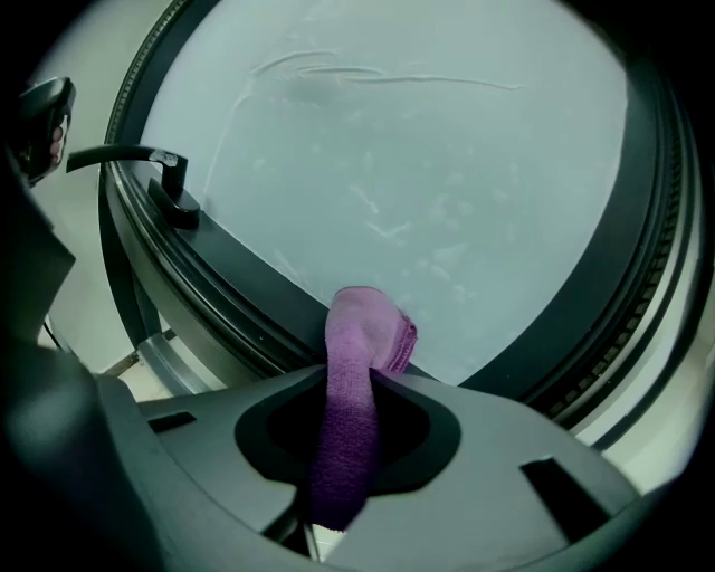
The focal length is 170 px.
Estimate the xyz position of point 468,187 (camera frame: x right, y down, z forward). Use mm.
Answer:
(81, -72, 101)

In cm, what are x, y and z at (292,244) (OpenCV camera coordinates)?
(-6.1, -3.7, 14.6)

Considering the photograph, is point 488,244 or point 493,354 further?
point 493,354

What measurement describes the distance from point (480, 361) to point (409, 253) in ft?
0.473

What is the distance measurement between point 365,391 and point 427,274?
0.099 meters

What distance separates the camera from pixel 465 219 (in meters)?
0.111

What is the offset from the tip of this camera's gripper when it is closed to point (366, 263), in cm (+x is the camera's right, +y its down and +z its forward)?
(1.4, -7.1, 3.4)

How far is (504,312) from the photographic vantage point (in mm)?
127

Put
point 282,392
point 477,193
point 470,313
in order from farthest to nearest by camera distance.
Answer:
point 470,313 → point 477,193 → point 282,392

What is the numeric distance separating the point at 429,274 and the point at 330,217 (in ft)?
0.309

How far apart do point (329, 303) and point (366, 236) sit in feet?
0.238

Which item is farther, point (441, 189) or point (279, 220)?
point (279, 220)

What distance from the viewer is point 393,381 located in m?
0.081

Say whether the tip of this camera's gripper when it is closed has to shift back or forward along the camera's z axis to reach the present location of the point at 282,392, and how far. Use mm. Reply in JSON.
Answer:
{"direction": "back", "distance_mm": 41}

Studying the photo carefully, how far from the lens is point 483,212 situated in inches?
4.13

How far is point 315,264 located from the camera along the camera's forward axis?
14.9 cm

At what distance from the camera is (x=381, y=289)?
0.479 ft

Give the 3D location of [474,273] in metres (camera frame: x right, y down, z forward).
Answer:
(0.096, -0.010, 0.124)

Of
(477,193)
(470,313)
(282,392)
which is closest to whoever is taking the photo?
(282,392)

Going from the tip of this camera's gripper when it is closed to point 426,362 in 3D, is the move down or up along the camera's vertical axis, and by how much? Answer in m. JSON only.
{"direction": "down", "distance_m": 0.030}

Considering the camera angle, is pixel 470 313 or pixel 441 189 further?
pixel 470 313

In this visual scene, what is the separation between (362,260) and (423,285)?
0.183ft

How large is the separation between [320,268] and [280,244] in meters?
0.045

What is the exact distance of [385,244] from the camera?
0.131 m

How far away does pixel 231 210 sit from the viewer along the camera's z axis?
146mm

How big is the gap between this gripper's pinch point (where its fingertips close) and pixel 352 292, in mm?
60

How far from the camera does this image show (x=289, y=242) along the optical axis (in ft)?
0.480
